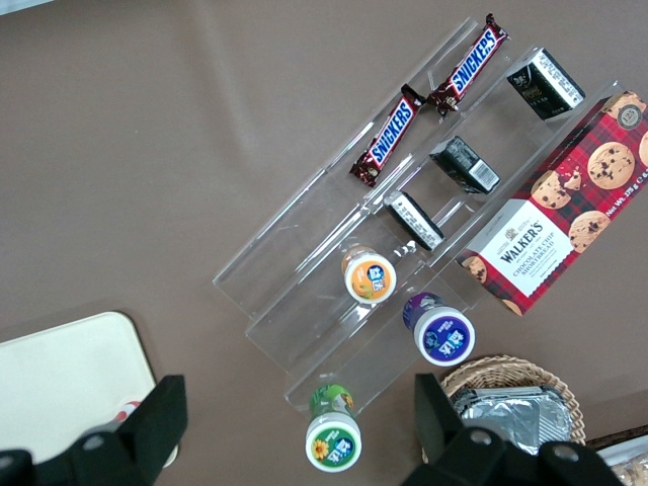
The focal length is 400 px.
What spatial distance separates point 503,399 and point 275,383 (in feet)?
1.018

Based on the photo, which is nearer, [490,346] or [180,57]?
[180,57]

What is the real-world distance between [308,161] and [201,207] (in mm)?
161

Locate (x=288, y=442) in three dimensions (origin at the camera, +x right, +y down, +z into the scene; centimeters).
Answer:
(-6.3, 30.2, 60.0)

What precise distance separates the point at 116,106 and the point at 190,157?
4.51 inches

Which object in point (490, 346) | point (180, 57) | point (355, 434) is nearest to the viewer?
point (355, 434)

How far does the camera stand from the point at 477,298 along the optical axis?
561 mm

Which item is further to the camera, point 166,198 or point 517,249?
point 166,198

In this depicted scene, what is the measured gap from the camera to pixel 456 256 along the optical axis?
492mm

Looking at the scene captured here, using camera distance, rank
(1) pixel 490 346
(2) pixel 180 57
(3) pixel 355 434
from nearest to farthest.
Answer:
(3) pixel 355 434 → (2) pixel 180 57 → (1) pixel 490 346

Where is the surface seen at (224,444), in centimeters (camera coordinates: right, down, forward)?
(-15.6, 30.3, 59.5)

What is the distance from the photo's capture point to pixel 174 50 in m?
0.537

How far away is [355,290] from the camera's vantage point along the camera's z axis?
387mm

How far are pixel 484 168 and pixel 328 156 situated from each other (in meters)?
0.215

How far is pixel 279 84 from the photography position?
0.546 m

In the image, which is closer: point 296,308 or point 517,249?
point 517,249

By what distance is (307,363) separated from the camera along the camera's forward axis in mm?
572

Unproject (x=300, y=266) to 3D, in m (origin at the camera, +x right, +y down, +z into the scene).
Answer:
(-0.042, 0.038, 0.568)

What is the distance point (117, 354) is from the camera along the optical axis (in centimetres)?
57.1

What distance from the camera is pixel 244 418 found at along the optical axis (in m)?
0.592

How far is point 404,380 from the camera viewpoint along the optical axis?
24.01 inches

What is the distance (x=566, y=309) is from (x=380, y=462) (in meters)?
0.358

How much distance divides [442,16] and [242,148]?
32.4 cm
